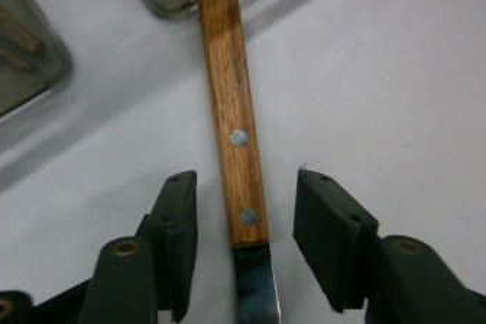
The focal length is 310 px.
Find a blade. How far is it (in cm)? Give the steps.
Location: (256, 288)
Edges: (238, 298), (277, 295)
Size in pixels = sqrt((277 - 238)^2 + (298 - 295)^2) = 39 px
Actual size: about 1.3 cm
Depth = focal length * actual size / size in pixels = 310 * 1.3 / 39 = 10.3 cm
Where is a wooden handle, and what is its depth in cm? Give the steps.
Location: (226, 18)
Edges: (215, 124), (254, 119)
Size in pixels = sqrt((254 - 215)^2 + (124 - 119)^2) = 39 px
Actual size: about 1.4 cm
Depth = focal length * actual size / size in pixels = 310 * 1.4 / 39 = 11.1 cm
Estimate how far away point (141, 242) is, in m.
0.066
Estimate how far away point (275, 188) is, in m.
0.116
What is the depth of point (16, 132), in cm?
11.5
